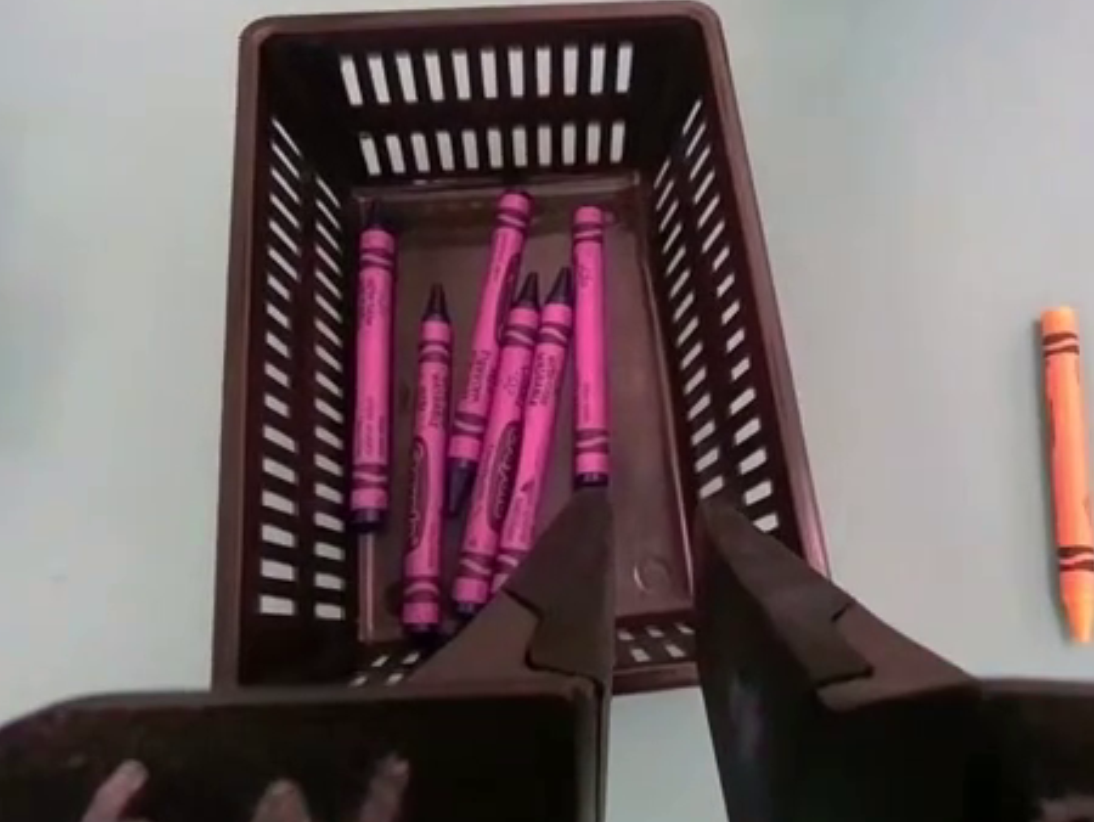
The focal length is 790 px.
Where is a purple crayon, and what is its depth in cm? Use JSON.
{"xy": [467, 426], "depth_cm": 20.1}
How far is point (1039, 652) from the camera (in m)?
0.200
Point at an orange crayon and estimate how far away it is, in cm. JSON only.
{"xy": [1063, 339], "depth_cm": 22.1}
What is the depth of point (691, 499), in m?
0.204
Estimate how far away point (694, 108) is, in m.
0.198
